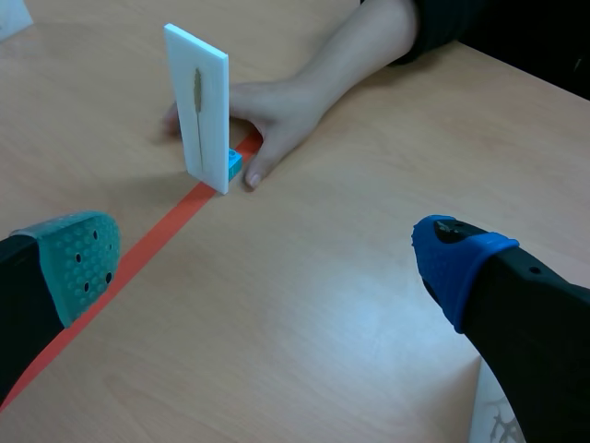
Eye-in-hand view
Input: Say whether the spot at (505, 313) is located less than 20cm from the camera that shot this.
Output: Yes.
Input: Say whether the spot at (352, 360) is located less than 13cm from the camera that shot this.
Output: No.
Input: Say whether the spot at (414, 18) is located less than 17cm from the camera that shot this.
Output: No.
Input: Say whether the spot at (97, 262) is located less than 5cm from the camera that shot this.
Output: No.
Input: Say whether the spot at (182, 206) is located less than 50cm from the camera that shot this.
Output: Yes.
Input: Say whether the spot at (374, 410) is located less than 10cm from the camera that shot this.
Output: No.
